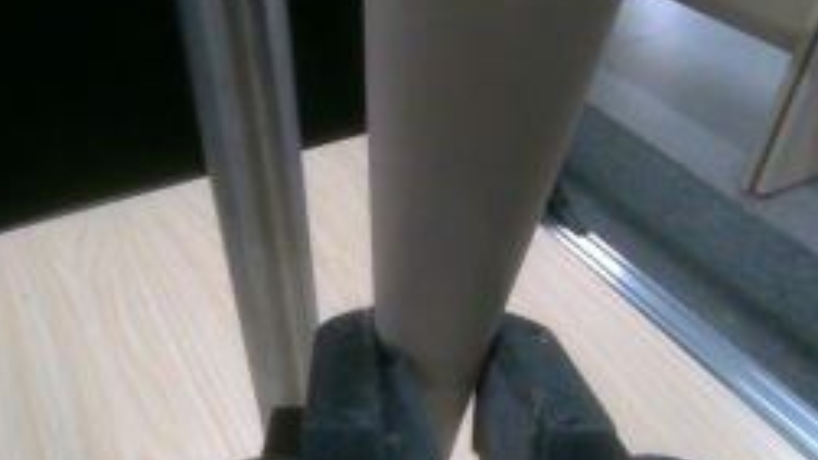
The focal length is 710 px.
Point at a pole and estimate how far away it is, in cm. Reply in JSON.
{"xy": [239, 158], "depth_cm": 12.7}
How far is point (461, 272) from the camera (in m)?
0.080
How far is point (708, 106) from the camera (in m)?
1.979
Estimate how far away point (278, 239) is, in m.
0.141
